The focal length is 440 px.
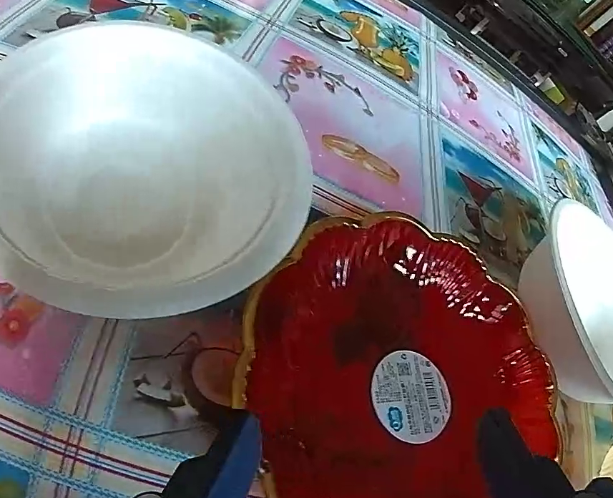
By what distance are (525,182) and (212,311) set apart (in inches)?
12.70

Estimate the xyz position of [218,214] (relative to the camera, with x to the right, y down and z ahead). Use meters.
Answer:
(-0.034, -0.014, 0.169)

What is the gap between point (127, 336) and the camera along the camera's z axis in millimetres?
146

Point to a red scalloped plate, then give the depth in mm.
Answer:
[398,397], 182 mm

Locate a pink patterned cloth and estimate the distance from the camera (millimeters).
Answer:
(383,134), 283 millimeters

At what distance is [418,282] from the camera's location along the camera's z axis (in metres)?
0.20

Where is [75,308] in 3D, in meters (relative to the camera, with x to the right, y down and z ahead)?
(-0.059, 0.013, 0.101)

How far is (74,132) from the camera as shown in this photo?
16.9cm

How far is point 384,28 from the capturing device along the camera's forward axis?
1.268 ft

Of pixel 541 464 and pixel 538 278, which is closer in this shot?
pixel 541 464

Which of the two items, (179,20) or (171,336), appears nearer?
(171,336)

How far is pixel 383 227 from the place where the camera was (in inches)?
7.53

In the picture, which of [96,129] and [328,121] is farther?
[328,121]

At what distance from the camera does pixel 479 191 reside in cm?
30.8

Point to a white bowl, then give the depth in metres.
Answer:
(126, 168), 0.179 metres

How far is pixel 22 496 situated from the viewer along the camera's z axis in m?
0.10

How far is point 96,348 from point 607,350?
317 millimetres

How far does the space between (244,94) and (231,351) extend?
0.10m

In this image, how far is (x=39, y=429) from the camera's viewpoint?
0.12m

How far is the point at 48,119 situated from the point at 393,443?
196 millimetres
